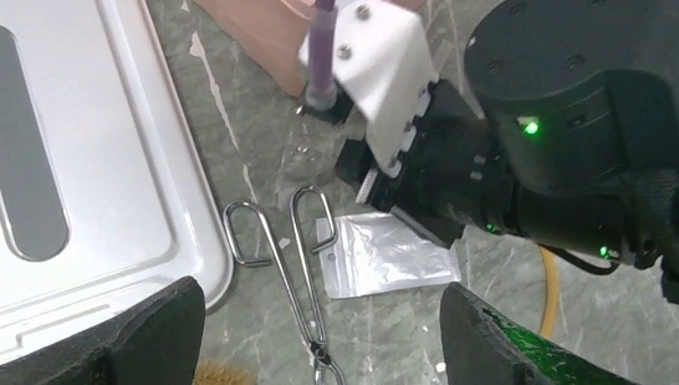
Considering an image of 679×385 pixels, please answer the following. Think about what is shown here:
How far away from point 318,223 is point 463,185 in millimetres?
147

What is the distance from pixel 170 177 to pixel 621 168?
27.6 cm

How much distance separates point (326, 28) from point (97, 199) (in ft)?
0.684

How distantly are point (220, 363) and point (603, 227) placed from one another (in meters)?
0.245

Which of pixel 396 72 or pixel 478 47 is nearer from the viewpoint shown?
pixel 478 47

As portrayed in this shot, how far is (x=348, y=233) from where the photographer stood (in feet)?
1.278

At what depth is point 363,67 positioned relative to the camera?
0.758ft

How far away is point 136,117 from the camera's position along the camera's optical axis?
14.76 inches

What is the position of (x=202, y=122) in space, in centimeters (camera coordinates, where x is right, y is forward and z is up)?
(-10.0, 39.7, 5.0)

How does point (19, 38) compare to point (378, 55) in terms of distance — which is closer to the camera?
point (378, 55)

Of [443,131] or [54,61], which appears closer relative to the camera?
[443,131]

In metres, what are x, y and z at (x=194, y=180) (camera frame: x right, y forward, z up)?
(-0.098, 0.367, 0.008)

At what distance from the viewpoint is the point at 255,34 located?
379mm

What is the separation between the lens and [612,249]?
0.225 m

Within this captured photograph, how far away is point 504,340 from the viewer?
97 millimetres

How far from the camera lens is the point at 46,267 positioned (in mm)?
329

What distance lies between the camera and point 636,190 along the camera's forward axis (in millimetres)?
195

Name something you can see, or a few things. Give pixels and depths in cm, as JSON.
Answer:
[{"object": "white packet", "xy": [383, 256], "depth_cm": 38.4}]
